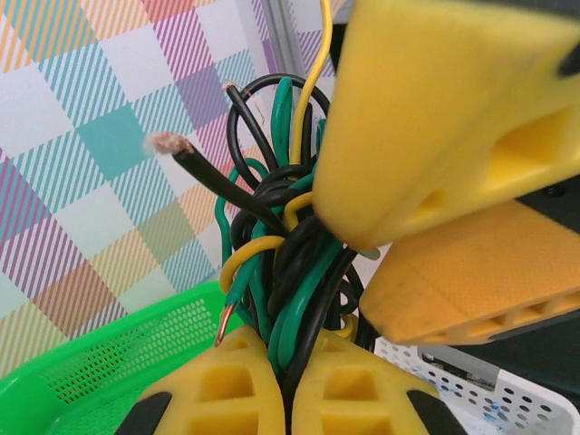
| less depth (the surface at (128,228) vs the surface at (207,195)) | The surface at (128,228). |
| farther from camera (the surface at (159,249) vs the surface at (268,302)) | The surface at (159,249). |
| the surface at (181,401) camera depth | 6.0 centimeters. |
